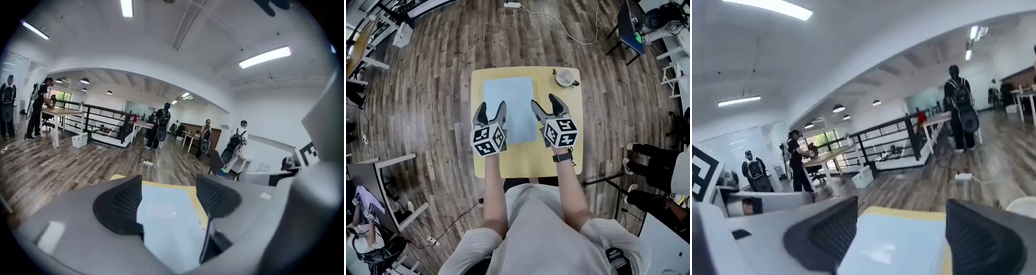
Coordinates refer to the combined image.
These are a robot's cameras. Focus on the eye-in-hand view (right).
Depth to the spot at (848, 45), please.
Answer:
Estimated at 282.3 cm.
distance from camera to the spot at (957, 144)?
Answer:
223.0 cm.
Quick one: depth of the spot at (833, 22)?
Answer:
275.3 cm.
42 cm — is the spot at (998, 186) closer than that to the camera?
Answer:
No.
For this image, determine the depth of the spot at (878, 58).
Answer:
Depth: 245.6 cm.
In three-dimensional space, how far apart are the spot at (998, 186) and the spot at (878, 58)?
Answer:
That's roughly 290.6 cm.
